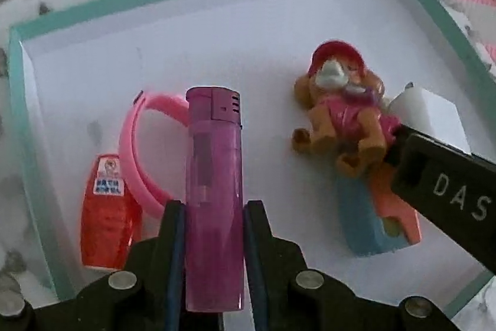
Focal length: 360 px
Give me the width of the purple lighter, please.
A: 1.9 inches B: 0.7 inches C: 1.2 inches
B
What's the distance from my viewpoint to the small red bottle?
A: 12.0 inches B: 5.8 inches
B
